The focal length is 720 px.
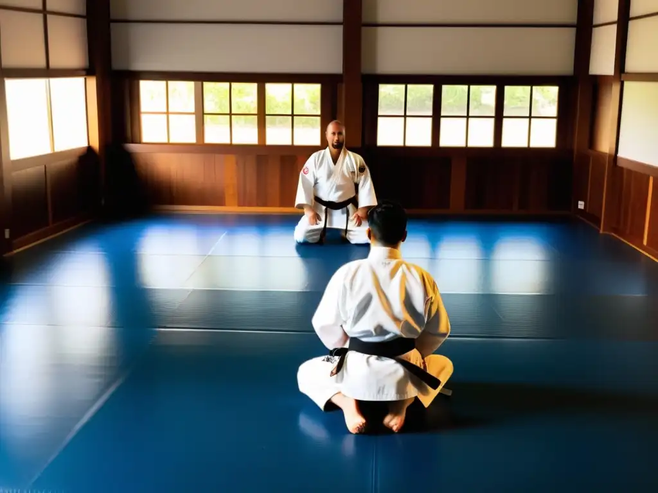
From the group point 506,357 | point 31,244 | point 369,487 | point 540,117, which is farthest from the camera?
point 540,117

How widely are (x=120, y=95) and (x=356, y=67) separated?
104 inches

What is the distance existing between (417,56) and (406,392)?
5.58 meters

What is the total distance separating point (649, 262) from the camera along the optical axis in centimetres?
587

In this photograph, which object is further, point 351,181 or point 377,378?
point 351,181

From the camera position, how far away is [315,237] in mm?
6480

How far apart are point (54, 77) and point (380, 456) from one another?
537 centimetres

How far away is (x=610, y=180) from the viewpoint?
690cm

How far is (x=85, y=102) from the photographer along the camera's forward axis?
767cm

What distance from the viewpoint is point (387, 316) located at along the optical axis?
288cm

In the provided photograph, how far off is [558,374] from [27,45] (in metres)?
5.20

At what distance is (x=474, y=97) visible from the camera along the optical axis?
796cm

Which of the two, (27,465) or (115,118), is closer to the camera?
(27,465)

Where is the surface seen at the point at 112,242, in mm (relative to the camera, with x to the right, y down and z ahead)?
(-1935, -37, 6465)

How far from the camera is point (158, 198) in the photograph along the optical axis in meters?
8.20

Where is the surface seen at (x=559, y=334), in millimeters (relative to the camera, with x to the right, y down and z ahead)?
(1325, 505, 4168)

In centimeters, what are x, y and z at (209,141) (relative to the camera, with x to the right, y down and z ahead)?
(-134, -118, 812)

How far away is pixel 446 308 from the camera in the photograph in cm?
463

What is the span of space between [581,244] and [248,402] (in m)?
4.28

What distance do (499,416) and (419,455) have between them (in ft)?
1.68

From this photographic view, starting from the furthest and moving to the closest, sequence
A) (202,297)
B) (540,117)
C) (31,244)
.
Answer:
1. (540,117)
2. (31,244)
3. (202,297)

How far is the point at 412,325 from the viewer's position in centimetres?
292

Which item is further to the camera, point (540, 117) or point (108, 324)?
point (540, 117)
